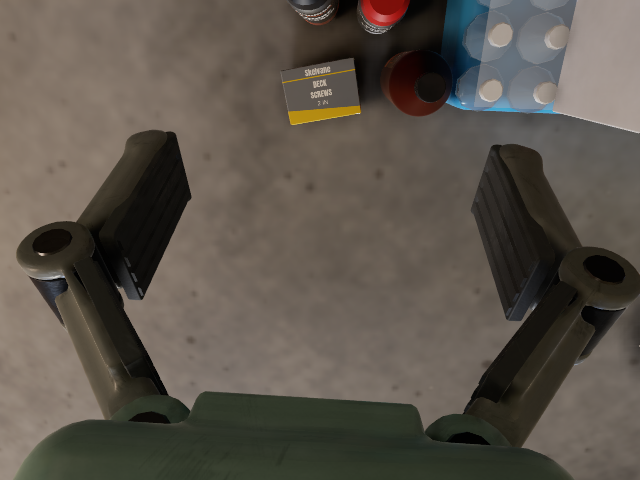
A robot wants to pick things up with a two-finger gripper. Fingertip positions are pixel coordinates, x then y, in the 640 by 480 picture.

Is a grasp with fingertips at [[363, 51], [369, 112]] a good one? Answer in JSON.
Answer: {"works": false, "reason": "slips"}

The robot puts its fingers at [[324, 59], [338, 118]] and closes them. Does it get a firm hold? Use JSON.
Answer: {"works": true}

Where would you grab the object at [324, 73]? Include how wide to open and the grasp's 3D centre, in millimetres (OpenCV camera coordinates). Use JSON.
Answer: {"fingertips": [[317, 60], [327, 120]], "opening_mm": 90, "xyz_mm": [4, -232, 697]}

